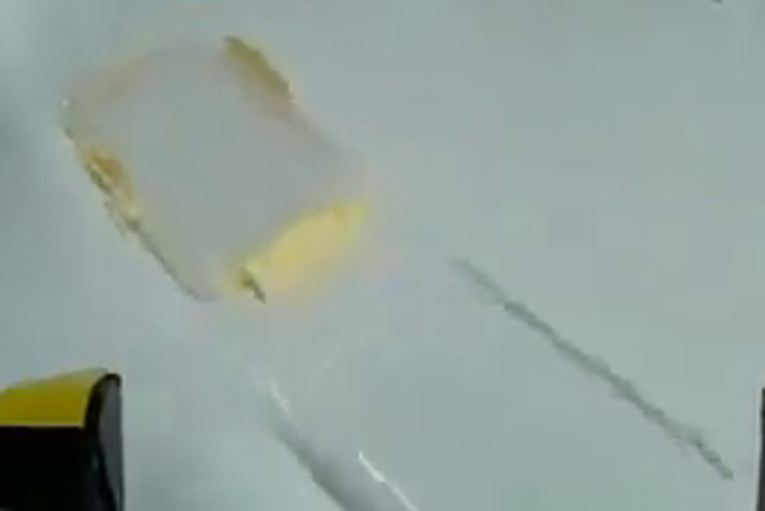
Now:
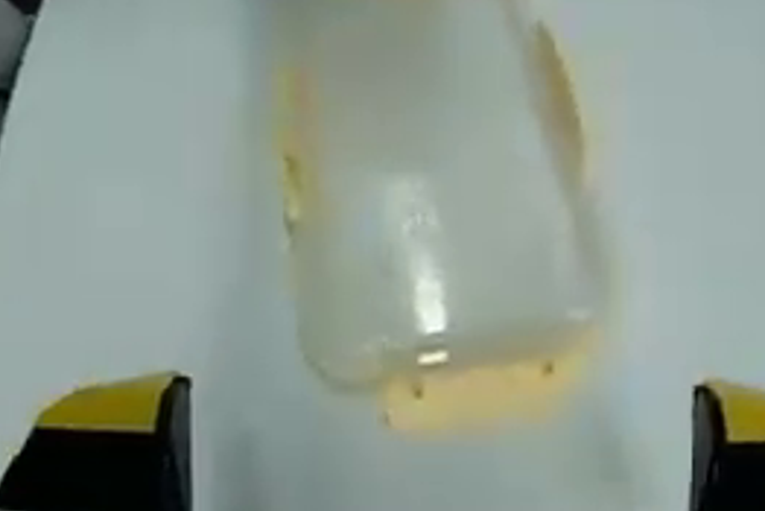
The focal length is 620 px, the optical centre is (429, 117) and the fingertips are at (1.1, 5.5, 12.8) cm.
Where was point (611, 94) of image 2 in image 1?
[295, 68]
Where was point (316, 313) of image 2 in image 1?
[176, 263]
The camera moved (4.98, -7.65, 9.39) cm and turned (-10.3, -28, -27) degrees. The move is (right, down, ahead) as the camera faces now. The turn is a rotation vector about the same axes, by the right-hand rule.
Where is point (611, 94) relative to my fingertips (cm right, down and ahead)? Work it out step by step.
Same point in image 1: (295, 68)
Lens distortion: small
Corrected for the turn = (295, 68) rotated by (10.3, 28, 27) degrees = (663, -33)
Shift in y = -33 - 94 = -127 px
Pixels from centre = -33 - 117 = -150 px
Depth = (focal length * move down - pixels from centre * move ahead) / shift = (620 * (-7.65) - (-150) * 9.39) / (-127) = (-4743 - (-1408.5)) / (-127) = -3334.5 / (-127) = 26.3 cm
Right of the camera ≈ 7.9 cm
Down from the camera ≈ -1.0 cm
From the fingertips = (right, down, depth) - fingertips = (7.9, -1.0, 26.3) - (1.1, 5.5, 12.8) = (6.8, -6.5, 13.5) cm
Would closing now pinch that exact spot? no
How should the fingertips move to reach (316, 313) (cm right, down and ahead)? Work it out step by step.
Same point in image 1: (176, 263)
Lens distortion: large, but it has little effect on this depth
Corrected for the turn = (176, 263) rotated by (10.3, 28, 27) degrees = (474, 93)
Shift in y = 93 - 313 = -220 px
Pixels from centre = 93 - 117 = -24 px
Depth = (focal length * move down - pixels from centre * move ahead) / shift = (620 * (-7.65) - (-24) * 9.39) / (-220) = (-4743 - (-225.36)) / (-220) = -4517.64 / (-220) = 20.5 cm
Right of the camera ≈ -3.9 cm
Down from the camera ≈ 6.8 cm
From the fingertips = (right, down, depth) - fingertips = (-3.9, 6.8, 20.5) - (1.1, 5.5, 12.8) = (-5.0, 1.3, 7.7) cm
Would closing now pinch that exact spot? no
